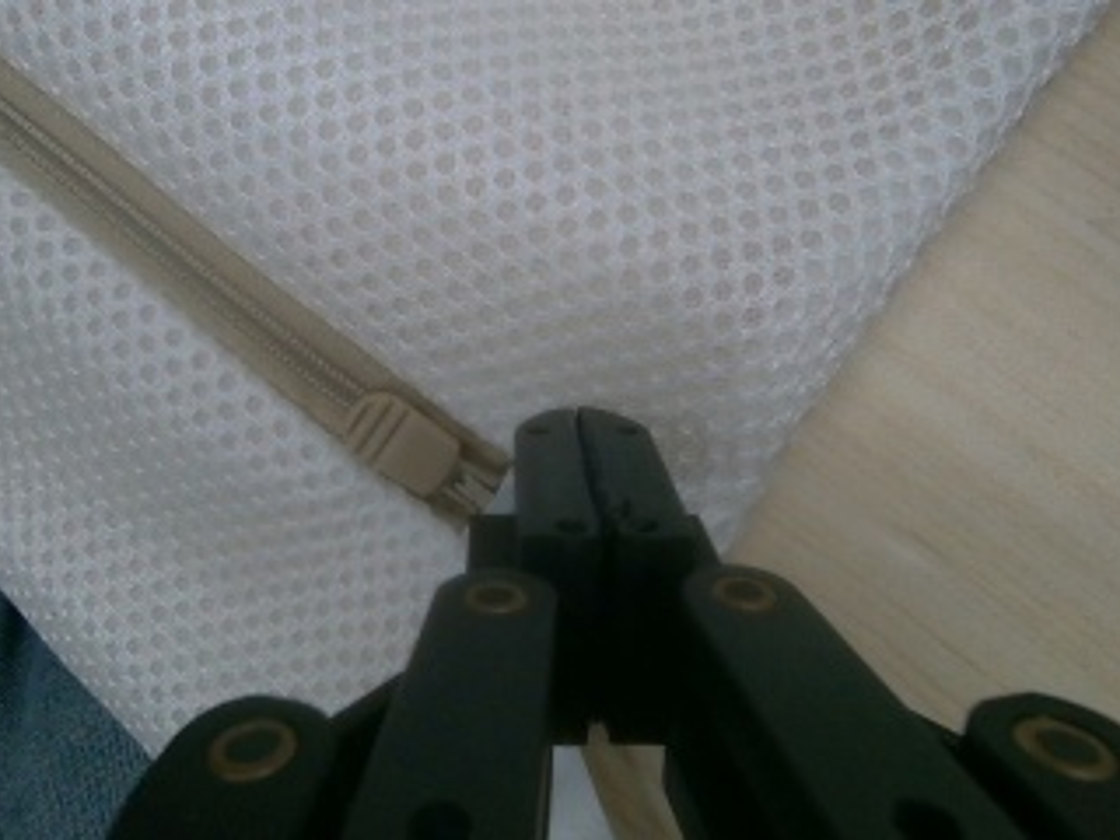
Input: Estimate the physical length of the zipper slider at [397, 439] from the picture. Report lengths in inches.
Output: 0.8 in
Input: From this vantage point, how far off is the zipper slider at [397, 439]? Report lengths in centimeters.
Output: 9.9 cm
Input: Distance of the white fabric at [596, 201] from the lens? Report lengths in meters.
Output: 0.098 m
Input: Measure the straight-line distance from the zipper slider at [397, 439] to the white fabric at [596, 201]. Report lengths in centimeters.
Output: 4.0 cm
